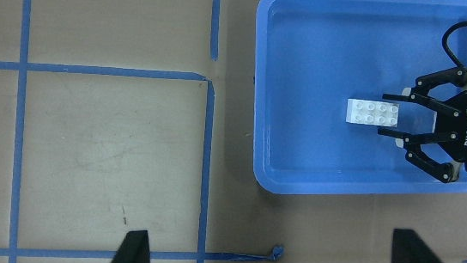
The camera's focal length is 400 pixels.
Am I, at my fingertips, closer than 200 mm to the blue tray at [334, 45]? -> No
